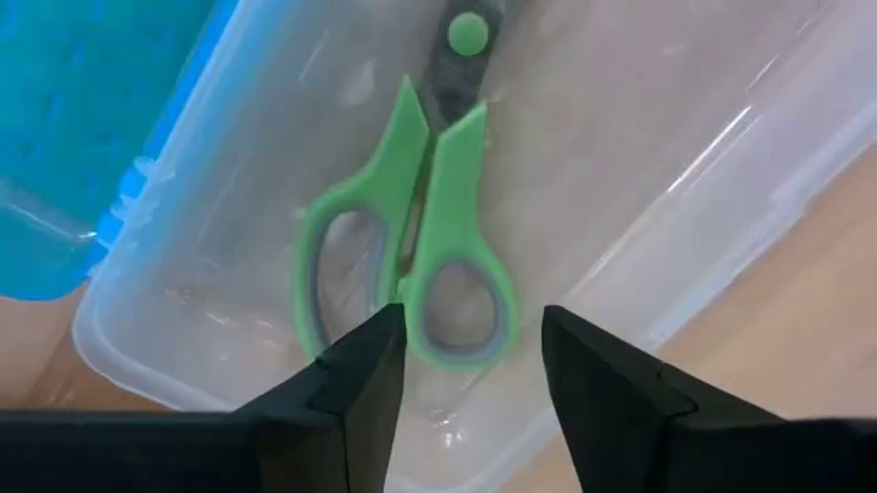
> What's the straight-line gap from fingertip to the green-handled scissors? Measure in centimeters. Number only.
5.2
